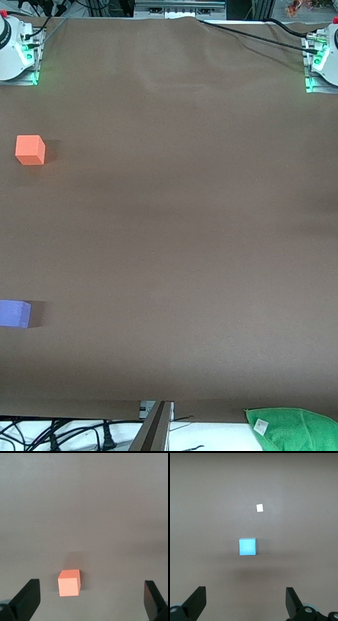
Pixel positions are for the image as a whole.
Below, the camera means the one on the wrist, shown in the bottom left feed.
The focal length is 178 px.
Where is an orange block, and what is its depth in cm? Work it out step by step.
Location: (69, 582)
Opposite edges: (68, 569), (70, 595)
Apparent size = sqrt((70 - 68)^2 + (595 - 569)^2) = 26 px
True size ≈ 8.4 cm
Depth = focal length * true size / apparent size = 178 * 8.4 / 26 = 57.5 cm
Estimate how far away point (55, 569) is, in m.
0.610
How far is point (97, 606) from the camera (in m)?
0.642
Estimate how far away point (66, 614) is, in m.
0.645
